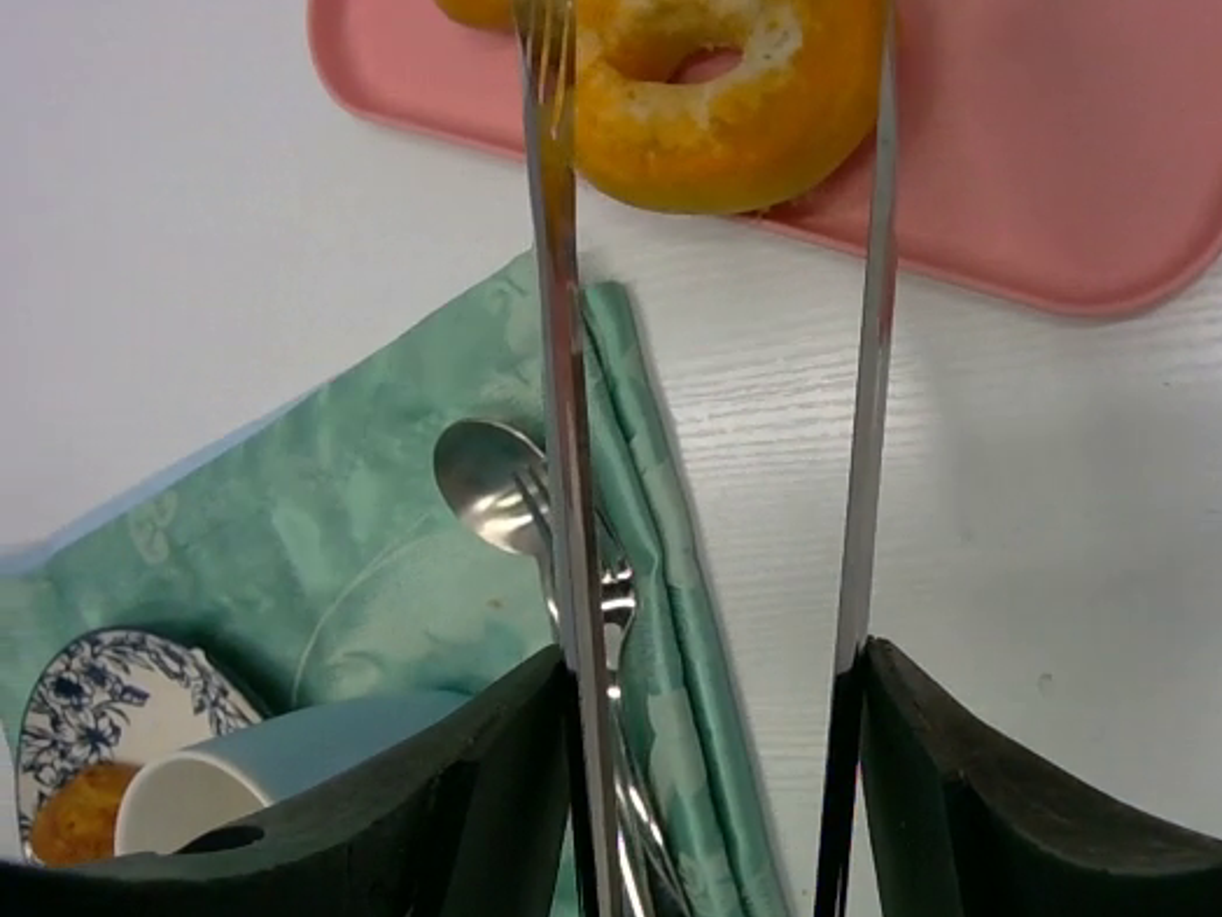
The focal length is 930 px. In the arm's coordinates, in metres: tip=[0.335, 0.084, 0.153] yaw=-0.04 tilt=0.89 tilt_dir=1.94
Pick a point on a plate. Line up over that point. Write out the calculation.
Plate: pixel (127, 696)
Where the gripper would land: (930, 572)
Error right in the picture ≈ -0.359 m
Error up in the picture ≈ -0.068 m
Picture right, in the arm's axes = (cos(yaw), sin(yaw)) = (cos(-0.04), sin(-0.04)) = (0.999, -0.040)
Picture up, in the arm's axes = (-sin(yaw), cos(yaw)) = (0.040, 0.999)
Move = error right * picture right + error up * picture up = -0.359 * (0.999, -0.040) + (-0.068) * (0.040, 0.999) = (-0.361, -0.054) m
New position = tip + move = (0.335, 0.084) + (-0.361, -0.054) = (-0.026, 0.030) m
Distance to move = sqrt((-0.361)^2 + (-0.054)^2) = 0.365 m
Lined up already (within 0.02 m)? 0.365 >= 0.02, so no
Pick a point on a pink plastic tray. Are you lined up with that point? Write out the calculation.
Pink plastic tray: pixel (1090, 113)
Where the gripper would land: (930, 572)
Error right in the picture ≈ 0.042 m
Error up in the picture ≈ 0.117 m
Picture right, in the arm's axes = (cos(yaw), sin(yaw)) = (cos(-0.04), sin(-0.04)) = (0.999, -0.040)
Picture up, in the arm's axes = (-sin(yaw), cos(yaw)) = (0.040, 0.999)
Move = error right * picture right + error up * picture up = 0.042 * (0.999, -0.040) + 0.117 * (0.040, 0.999) = (0.047, 0.115) m
New position = tip + move = (0.335, 0.084) + (0.047, 0.115) = (0.382, 0.199) m
Distance to move = sqrt(0.047^2 + 0.115^2) = 0.124 m
Lined up (within 0.02 m)? 0.124 >= 0.02, so no
